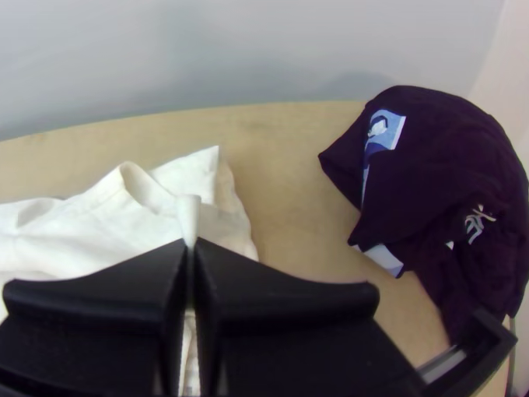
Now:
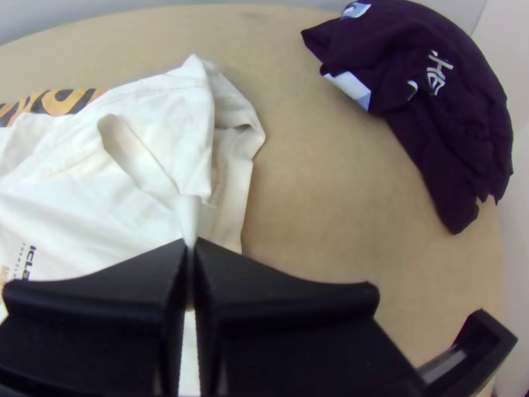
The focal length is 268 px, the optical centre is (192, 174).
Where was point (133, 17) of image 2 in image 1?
[112, 133]
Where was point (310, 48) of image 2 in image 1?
[330, 176]
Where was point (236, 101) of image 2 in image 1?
hidden
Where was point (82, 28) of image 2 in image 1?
[54, 145]
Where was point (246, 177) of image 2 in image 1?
hidden
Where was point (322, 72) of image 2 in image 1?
[351, 239]
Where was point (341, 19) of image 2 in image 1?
[372, 150]
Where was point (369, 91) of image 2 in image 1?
[401, 263]
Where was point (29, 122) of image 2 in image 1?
hidden
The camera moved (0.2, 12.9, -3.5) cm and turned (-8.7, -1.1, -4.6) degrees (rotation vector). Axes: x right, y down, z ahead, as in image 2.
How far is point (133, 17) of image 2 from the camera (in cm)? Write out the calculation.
In image 1: (112, 133)
Lens distortion: too large to triangulate
Depth by eye ~ 34.8 cm
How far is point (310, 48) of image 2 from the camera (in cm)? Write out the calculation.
In image 1: (330, 176)
Lens distortion: too large to triangulate
Depth by eye ~ 27.8 cm
